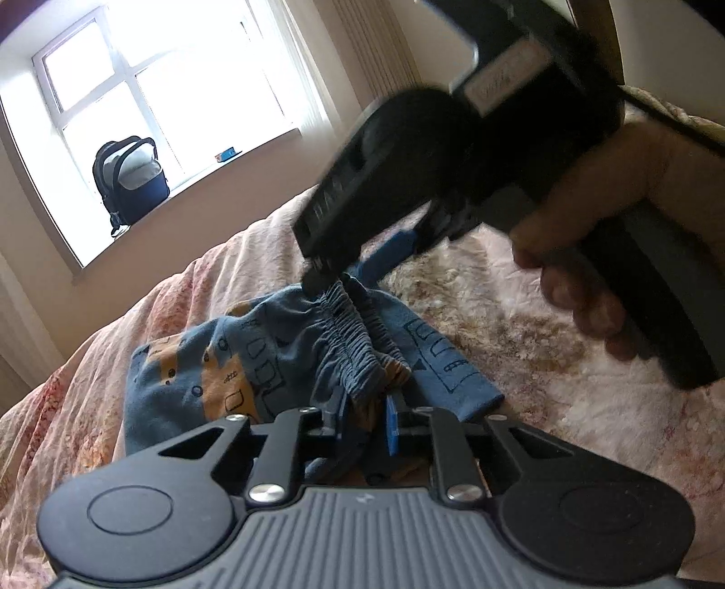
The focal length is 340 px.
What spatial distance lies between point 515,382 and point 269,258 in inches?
10.11

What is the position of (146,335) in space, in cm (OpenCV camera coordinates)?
(-24.1, 2.7, 31.3)

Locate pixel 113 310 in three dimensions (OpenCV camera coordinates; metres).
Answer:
(-1.310, -0.003, 1.389)

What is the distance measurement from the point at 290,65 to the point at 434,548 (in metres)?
1.603

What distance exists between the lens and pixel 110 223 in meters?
1.303

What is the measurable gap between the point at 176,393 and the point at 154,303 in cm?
21.6

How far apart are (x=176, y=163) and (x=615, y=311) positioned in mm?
1962

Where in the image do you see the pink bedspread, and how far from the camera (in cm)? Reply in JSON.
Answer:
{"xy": [521, 345], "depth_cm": 18.2}

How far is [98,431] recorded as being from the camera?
9.14 inches

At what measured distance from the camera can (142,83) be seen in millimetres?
1250

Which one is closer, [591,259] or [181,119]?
[591,259]

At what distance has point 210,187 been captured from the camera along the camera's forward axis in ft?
4.505

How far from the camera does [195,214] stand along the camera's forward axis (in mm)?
1402

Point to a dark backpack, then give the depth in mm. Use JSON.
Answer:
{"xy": [129, 179], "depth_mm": 1161}

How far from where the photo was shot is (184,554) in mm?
38

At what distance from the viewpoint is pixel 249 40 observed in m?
1.365

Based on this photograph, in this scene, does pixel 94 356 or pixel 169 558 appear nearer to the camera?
pixel 169 558

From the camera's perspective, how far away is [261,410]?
0.579 feet

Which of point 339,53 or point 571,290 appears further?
point 339,53
